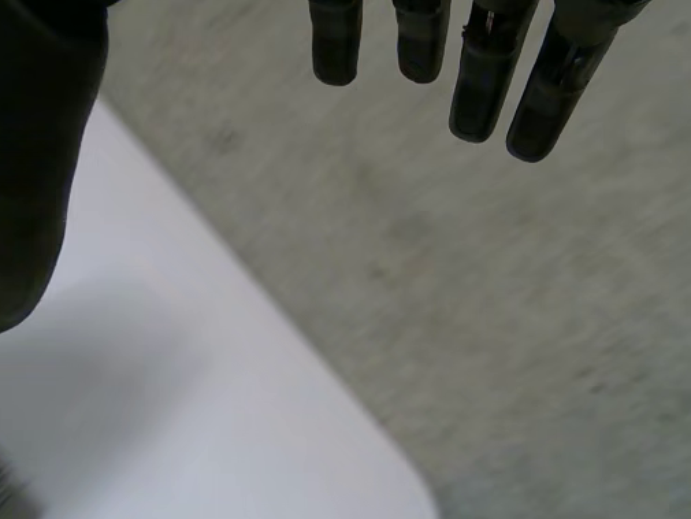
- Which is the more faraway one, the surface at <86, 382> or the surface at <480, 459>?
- The surface at <480, 459>.
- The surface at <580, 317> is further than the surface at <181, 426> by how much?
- Approximately 6.3 inches.
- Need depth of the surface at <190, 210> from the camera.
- Approximately 21.3 inches.
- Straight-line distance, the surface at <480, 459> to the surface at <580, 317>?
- Approximately 7.4 inches.
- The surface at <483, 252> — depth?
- Approximately 21.1 inches.
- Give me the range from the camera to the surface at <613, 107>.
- Approximately 19.3 inches.
